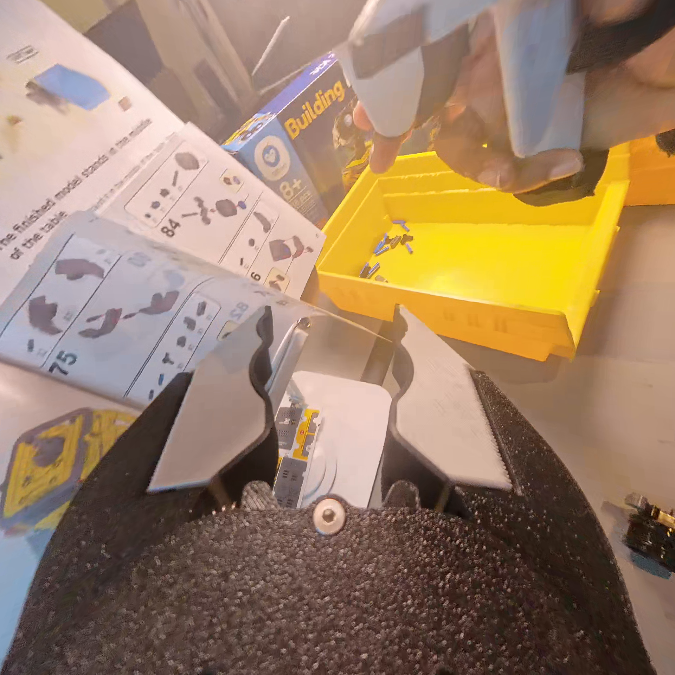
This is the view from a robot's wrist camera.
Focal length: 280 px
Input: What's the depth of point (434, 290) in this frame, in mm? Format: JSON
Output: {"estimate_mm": 374}
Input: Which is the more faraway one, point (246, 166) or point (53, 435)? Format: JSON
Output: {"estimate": "point (246, 166)"}
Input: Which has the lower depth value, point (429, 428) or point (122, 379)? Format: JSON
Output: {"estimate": "point (429, 428)"}
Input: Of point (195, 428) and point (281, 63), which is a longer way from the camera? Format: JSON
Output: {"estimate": "point (281, 63)"}
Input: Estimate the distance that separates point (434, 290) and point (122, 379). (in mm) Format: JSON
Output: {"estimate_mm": 340}
